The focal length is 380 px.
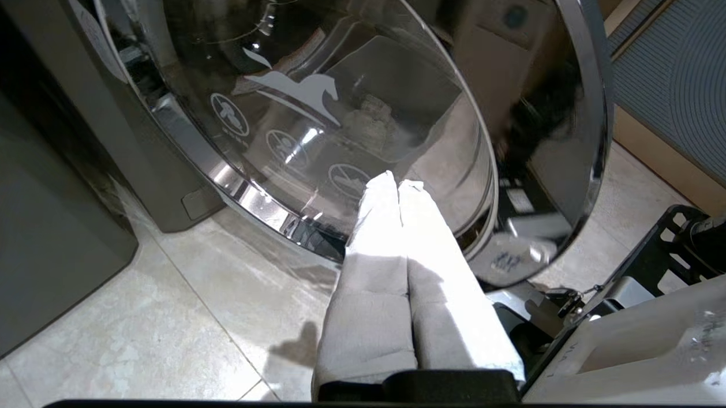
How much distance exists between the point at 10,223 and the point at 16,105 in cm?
18.0

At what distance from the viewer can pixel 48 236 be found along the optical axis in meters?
0.596

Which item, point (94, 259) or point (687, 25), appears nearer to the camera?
point (94, 259)

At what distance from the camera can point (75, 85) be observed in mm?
474

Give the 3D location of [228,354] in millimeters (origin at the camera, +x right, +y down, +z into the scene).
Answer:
(-289, 321, 794)

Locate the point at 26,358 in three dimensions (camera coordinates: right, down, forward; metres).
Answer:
(-0.665, 0.305, 0.731)

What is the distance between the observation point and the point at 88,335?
0.766 meters

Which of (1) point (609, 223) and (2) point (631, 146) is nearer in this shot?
(1) point (609, 223)

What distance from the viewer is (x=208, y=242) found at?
2.956 ft

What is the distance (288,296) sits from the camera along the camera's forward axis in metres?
0.873

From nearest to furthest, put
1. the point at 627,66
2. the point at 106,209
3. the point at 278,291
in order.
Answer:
the point at 106,209 → the point at 278,291 → the point at 627,66

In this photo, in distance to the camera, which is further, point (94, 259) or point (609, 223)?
point (609, 223)

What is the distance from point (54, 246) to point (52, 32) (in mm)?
380

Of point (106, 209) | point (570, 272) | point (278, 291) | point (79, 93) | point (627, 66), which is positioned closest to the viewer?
point (79, 93)

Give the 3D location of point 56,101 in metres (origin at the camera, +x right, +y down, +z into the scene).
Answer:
(-0.421, -0.141, 0.510)

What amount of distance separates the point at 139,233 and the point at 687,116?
5.366 feet

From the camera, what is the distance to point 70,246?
2.128 ft

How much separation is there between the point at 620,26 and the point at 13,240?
1579 mm

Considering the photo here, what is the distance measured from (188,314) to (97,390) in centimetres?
20.5

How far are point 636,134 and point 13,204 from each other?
1666 mm

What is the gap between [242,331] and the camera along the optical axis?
32.29 inches

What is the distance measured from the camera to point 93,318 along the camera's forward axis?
30.82 inches

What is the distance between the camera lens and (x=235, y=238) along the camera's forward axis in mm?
919
